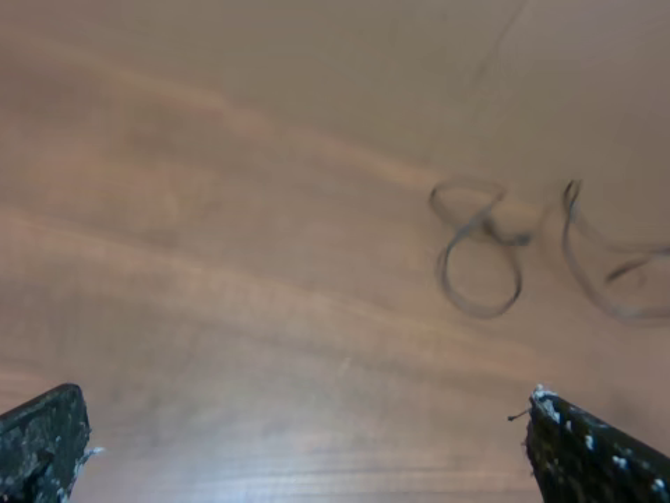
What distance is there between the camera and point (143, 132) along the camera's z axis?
60.0cm

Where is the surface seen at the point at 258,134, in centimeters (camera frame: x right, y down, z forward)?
(-11.9, -18.1, 70.2)

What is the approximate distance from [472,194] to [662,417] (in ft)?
1.410

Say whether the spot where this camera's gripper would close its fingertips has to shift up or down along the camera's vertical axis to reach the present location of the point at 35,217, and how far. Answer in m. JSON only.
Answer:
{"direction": "up", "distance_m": 0.068}

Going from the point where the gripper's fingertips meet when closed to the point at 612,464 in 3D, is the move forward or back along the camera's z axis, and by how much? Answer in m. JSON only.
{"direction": "back", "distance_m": 0.023}

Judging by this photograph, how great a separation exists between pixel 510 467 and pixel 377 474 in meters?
0.152

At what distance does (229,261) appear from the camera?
0.502m

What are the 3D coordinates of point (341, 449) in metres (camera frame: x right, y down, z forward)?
(0.005, 0.176, 0.403)

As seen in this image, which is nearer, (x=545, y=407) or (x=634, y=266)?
(x=545, y=407)

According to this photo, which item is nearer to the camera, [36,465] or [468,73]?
[36,465]

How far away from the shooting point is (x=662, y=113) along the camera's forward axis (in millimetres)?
787

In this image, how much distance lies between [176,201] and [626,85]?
0.728 meters

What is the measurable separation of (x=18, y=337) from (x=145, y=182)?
0.778 ft

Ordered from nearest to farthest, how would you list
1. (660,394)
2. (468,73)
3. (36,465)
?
(36,465) → (660,394) → (468,73)

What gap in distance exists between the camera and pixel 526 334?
61.8 centimetres

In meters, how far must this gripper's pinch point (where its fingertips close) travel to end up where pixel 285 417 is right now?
0.331

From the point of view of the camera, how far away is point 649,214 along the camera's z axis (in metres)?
0.931

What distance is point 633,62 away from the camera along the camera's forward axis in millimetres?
728

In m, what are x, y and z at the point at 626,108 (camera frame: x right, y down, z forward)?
(0.488, -0.240, 0.779)

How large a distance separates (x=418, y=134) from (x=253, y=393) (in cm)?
56.2

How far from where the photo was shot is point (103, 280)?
0.424 meters

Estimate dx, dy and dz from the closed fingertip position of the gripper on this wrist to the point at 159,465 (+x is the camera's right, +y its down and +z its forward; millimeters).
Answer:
(-128, 129, 241)

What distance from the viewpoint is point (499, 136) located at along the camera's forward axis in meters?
0.810

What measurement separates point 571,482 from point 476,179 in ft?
2.733

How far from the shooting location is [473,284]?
2.128ft

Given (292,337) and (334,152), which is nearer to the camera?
(292,337)

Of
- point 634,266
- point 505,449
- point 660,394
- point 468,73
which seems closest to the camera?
point 505,449
